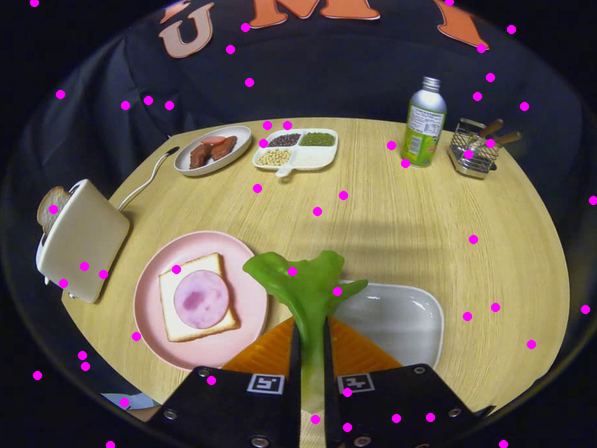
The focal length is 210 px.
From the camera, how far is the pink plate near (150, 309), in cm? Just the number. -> 22.4
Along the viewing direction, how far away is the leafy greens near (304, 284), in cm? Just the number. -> 15.8
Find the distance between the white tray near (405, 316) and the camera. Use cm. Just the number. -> 18.5
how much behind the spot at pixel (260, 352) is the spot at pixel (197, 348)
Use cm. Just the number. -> 10.0
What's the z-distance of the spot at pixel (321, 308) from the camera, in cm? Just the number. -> 14.0
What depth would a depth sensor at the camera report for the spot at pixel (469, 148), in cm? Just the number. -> 26.8
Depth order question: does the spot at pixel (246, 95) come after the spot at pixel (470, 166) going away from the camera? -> yes
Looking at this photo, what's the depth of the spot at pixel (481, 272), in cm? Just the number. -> 19.9
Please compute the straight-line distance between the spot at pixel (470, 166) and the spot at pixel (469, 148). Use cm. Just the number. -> 4.0
